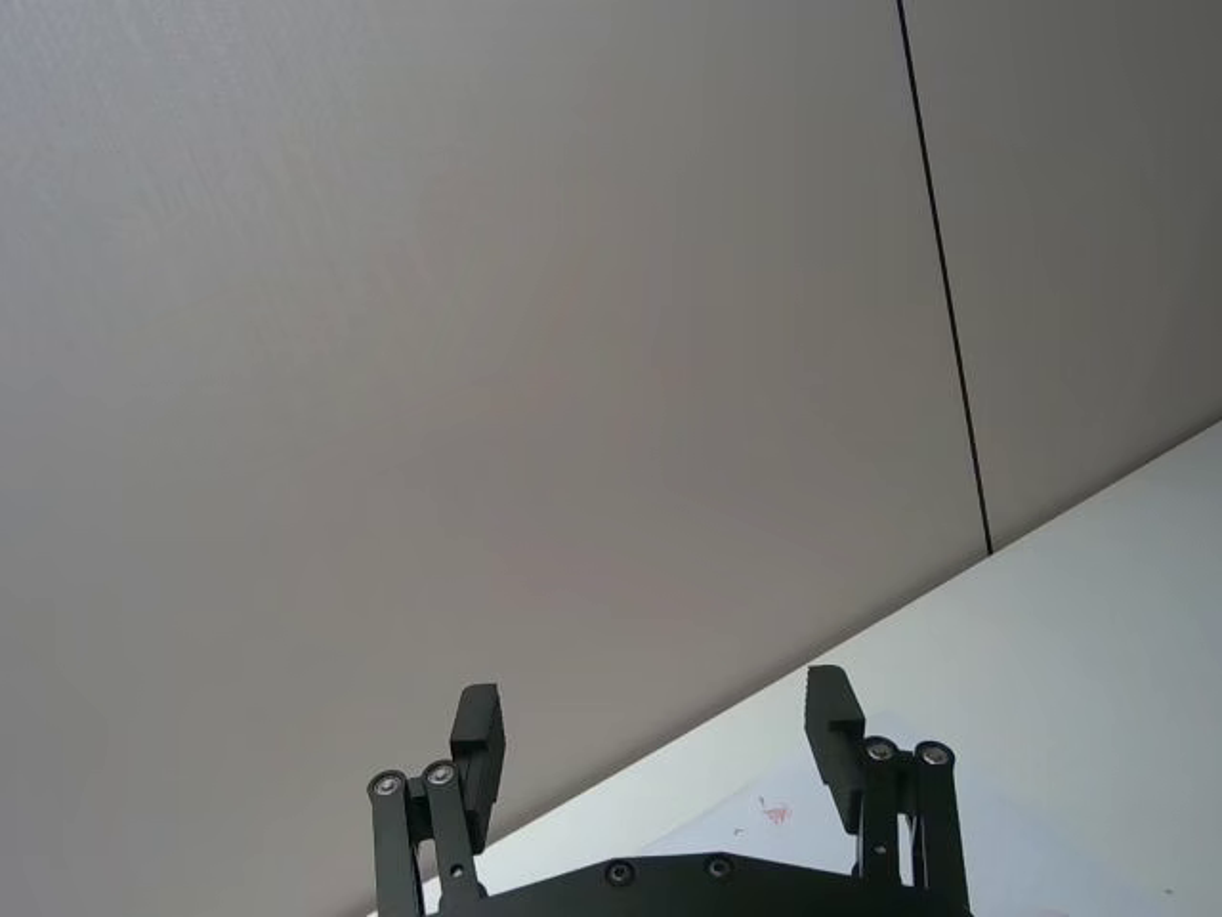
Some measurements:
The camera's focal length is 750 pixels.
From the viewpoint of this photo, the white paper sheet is 0.291 m away.
